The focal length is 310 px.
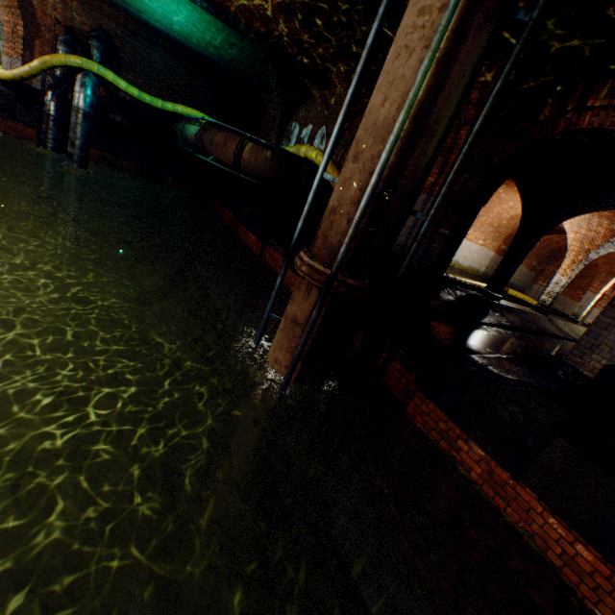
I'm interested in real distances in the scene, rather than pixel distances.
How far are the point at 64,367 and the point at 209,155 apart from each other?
738 cm

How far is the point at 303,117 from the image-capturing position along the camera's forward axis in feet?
43.4

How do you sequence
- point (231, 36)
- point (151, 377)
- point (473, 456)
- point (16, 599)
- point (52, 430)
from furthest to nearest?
point (231, 36) > point (151, 377) > point (52, 430) > point (16, 599) > point (473, 456)

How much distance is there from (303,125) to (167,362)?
433 inches

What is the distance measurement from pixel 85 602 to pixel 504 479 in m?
6.29

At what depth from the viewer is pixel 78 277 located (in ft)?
41.5

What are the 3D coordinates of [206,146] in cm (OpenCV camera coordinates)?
(-314, -499, 954)

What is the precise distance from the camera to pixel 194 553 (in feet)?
18.0

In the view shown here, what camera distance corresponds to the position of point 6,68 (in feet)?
42.2

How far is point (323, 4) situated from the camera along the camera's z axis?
6.43m

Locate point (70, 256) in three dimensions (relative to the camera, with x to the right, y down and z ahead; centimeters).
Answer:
(-980, -213, 1272)

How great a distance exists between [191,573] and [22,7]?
2026cm

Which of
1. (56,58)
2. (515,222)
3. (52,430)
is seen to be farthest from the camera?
(515,222)

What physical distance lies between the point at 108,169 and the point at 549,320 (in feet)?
70.0

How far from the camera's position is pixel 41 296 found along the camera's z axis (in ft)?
35.1

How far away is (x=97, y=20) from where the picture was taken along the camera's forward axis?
13359 mm

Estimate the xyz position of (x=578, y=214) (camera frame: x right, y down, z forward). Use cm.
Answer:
(883, -302, 1000)

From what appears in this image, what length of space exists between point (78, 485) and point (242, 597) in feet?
12.2

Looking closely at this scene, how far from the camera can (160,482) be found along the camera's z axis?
21.2 feet

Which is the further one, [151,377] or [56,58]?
[56,58]

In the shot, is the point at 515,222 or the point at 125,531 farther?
the point at 515,222

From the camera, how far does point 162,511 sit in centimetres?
599

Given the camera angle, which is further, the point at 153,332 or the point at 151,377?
the point at 153,332
